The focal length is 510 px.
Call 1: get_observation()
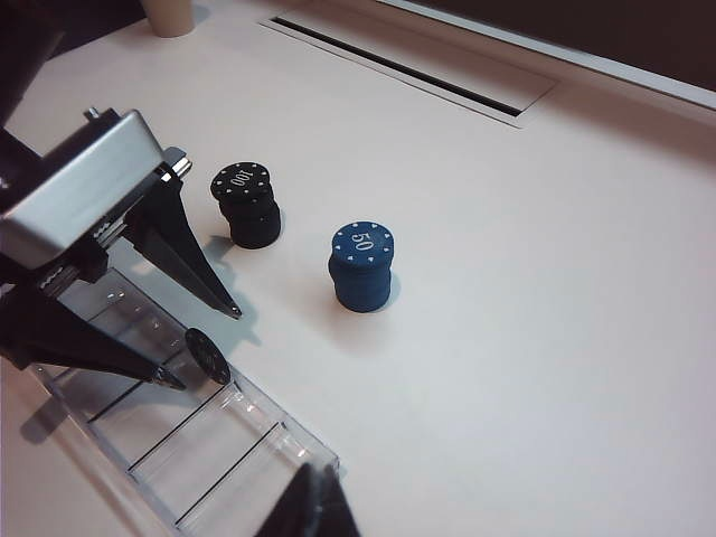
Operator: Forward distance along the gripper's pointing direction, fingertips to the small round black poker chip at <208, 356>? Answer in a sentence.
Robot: In the pointing direction, the distance still to close between the jaws and the small round black poker chip at <208, 356> is 15.9 cm.
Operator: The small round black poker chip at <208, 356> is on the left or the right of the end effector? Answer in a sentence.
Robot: Relative to the gripper, the small round black poker chip at <208, 356> is on the left.
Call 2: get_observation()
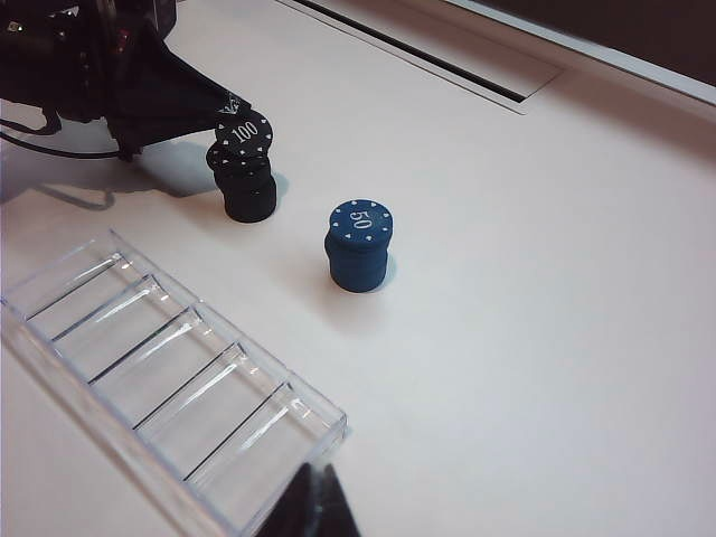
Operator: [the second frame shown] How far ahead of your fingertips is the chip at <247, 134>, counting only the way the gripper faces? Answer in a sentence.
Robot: The axial distance from the jaws to the chip at <247, 134> is 29.0 cm.
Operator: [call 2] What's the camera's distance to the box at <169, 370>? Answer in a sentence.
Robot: The box at <169, 370> has a depth from the camera of 30.0 cm.
